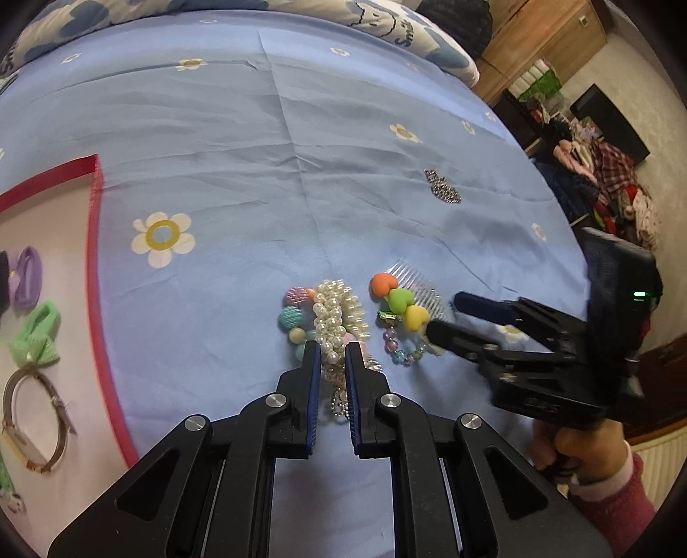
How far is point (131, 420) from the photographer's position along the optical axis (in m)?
0.098

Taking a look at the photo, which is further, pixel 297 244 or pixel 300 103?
pixel 300 103

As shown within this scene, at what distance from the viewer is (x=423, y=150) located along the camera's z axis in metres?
0.325

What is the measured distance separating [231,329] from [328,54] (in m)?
0.536

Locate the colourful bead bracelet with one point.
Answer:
(296, 316)

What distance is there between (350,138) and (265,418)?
28.6 centimetres

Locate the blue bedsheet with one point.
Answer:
(258, 150)

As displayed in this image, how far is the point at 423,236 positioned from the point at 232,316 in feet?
0.608

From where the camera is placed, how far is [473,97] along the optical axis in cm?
69.7

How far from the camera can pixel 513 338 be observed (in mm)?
212

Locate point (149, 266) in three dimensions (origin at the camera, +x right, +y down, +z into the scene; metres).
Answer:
(-0.115, -0.010, 0.139)

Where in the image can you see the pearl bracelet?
(333, 318)

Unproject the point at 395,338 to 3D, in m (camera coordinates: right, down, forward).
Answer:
(0.046, 0.040, 0.182)

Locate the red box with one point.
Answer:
[91, 258]

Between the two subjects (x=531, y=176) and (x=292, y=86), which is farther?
(x=531, y=176)

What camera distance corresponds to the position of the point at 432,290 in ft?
0.705

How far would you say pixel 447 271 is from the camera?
23.3cm

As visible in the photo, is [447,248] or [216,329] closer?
[216,329]

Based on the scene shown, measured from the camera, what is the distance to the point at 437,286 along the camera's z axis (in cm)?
21.9

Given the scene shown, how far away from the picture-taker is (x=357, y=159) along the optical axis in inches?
10.06

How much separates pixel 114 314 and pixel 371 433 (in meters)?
0.152
